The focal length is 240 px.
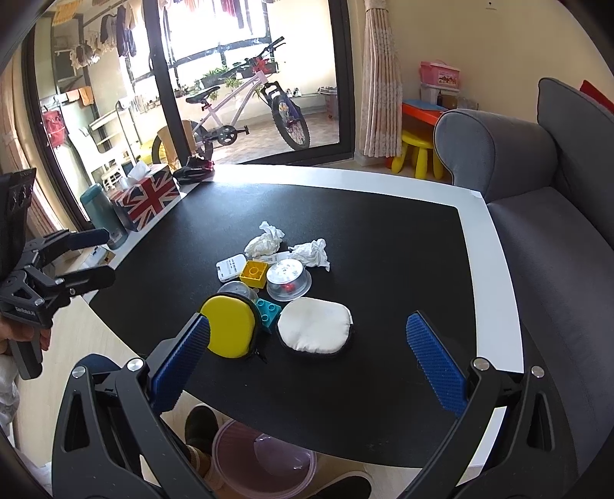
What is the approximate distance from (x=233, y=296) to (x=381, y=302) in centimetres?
18.0

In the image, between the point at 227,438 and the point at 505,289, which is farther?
the point at 227,438

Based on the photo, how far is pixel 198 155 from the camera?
153.5cm

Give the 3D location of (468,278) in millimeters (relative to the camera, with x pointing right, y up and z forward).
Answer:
(240, -43, 288)

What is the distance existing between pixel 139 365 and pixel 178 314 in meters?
0.271

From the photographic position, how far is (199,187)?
1.901ft

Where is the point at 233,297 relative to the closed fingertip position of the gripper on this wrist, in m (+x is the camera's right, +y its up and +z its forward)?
(-0.082, -0.017, 0.120)

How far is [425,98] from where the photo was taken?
1.125 metres

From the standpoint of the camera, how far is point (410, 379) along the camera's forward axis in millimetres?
208

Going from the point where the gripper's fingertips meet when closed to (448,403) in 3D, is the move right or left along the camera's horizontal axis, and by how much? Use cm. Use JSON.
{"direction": "right", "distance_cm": 5.2}

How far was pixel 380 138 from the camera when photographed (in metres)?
1.227

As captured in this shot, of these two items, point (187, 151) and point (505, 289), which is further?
point (187, 151)

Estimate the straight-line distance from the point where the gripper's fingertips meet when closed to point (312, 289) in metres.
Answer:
0.183

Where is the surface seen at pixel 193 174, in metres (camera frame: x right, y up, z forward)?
(-0.318, 0.211, 0.592)

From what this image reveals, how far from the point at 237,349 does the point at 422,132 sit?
154.6 cm

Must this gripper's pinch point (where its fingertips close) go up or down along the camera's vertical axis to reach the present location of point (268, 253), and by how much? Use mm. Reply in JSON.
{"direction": "up", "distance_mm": 30}

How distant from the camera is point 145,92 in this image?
6.313 ft

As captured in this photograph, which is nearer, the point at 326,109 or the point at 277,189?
the point at 277,189

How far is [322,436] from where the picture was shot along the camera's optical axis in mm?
178

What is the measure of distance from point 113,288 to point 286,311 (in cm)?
36.2

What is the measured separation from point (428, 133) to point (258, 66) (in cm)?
124.2

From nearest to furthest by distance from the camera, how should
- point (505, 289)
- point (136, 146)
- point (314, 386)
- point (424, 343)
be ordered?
point (424, 343), point (314, 386), point (505, 289), point (136, 146)

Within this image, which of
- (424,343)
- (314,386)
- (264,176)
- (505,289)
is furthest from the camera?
(264,176)

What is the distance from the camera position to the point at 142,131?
222.3cm

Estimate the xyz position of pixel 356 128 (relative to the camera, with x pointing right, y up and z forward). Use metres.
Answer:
(0.334, 0.803, 1.399)

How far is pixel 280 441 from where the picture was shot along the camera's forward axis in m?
0.178

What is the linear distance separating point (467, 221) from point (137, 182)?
2.419ft
